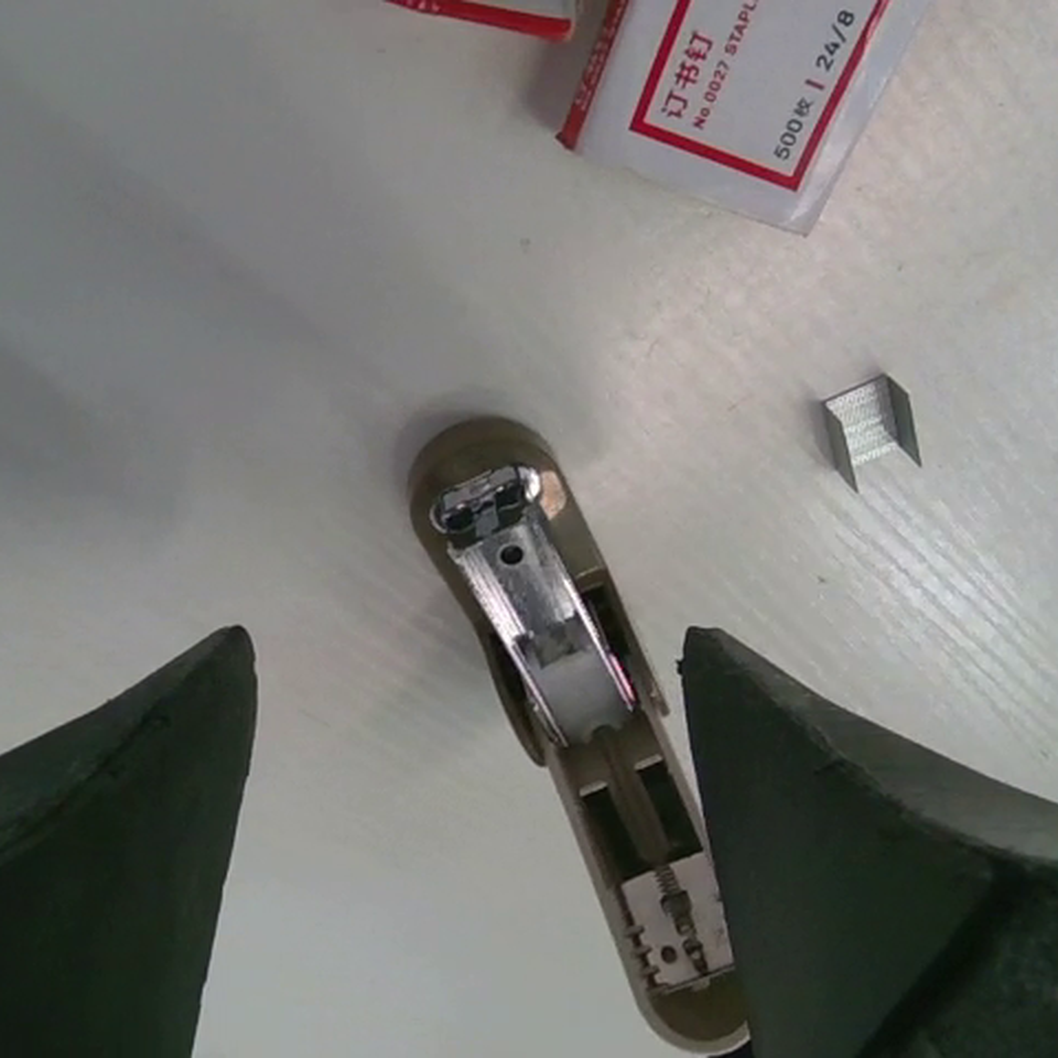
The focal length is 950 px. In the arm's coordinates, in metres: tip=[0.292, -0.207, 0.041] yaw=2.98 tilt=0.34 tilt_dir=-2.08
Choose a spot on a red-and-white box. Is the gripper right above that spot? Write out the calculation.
Red-and-white box: pixel (730, 87)
Spot straight below the gripper: (457, 584)
Offset right in the image ~ 0.037 m
Offset up in the image ~ 0.078 m
Image right, in the arm's axes = (cos(yaw), sin(yaw)) = (cos(2.98), sin(2.98)) = (-0.987, 0.161)
Image up, in the arm's axes = (-sin(yaw), cos(yaw)) = (-0.161, -0.987)
Move = offset right * image right + offset up * image up = 0.037 * (-0.987, 0.161) + 0.078 * (-0.161, -0.987) = (-0.049, -0.071) m
Target = tip + move = (0.292, -0.207) + (-0.049, -0.071) = (0.243, -0.278) m
Distance to move = sqrt((-0.049)**2 + (-0.071)**2) = 0.086 m
Lined up (within 0.02 m)? 0.086 >= 0.02, so no
